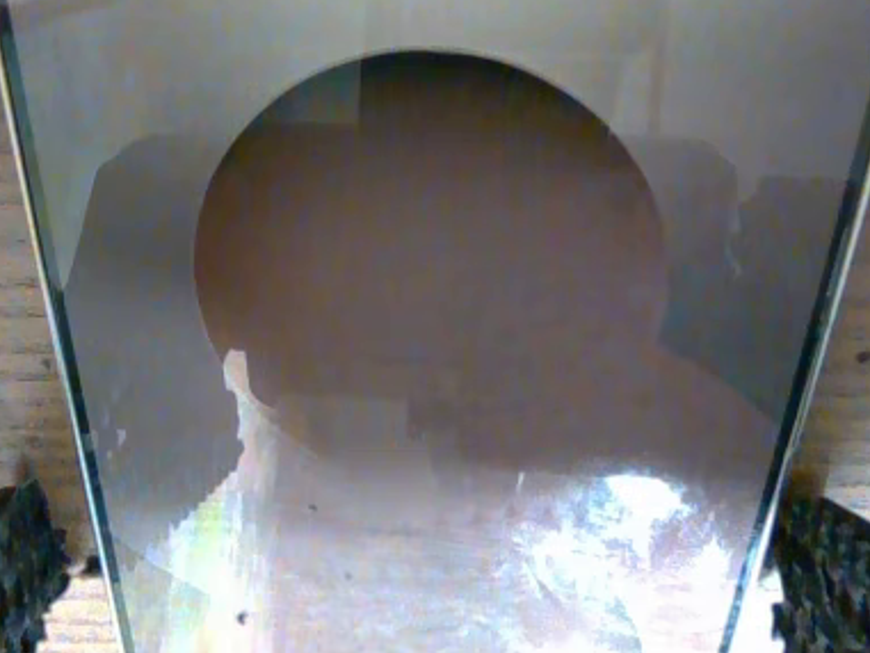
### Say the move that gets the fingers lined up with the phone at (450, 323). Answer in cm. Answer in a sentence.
I'd say 0.3 cm to the right and 3.2 cm up.

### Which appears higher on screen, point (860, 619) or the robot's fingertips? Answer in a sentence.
The robot's fingertips are higher in the photo.

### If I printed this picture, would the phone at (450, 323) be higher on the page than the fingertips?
Yes.

